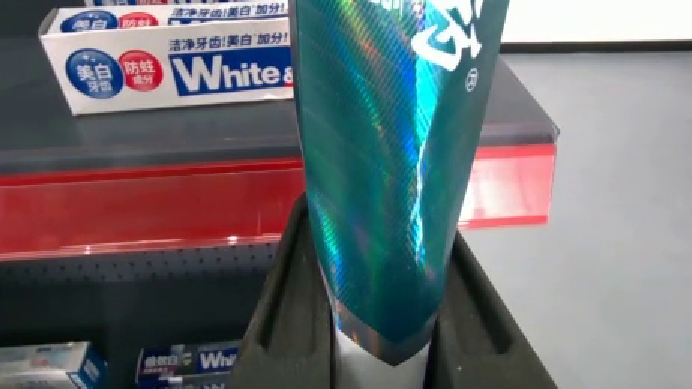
Guess how far the banded box at pixel (170, 68) is from the lens. Give it in centimetres.
The banded box at pixel (170, 68) sits 25.6 cm from the camera.
Say the depth of the red lip at pixel (81, 215). Give it in centimetres.
Relative to the camera, the red lip at pixel (81, 215) sits at a depth of 23.7 cm.
Let me know the depth of the spot at (195, 111). Give it in centimetres.
Looking through the camera, the spot at (195, 111) is about 26.5 cm away.
Camera-to-spot at (592, 83) range in centimetres?
Seen from the camera, the spot at (592, 83) lies at a depth of 177.9 cm.
Of the spot at (571, 111) and the spot at (559, 45), which lies nearer to the camera?
Looking at the spot at (571, 111) and the spot at (559, 45), what sits nearer the lens is the spot at (571, 111).
